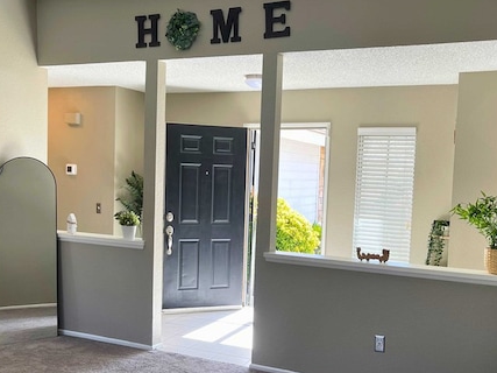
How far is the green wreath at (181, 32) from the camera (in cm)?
418.8
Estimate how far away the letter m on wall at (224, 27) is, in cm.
408.2
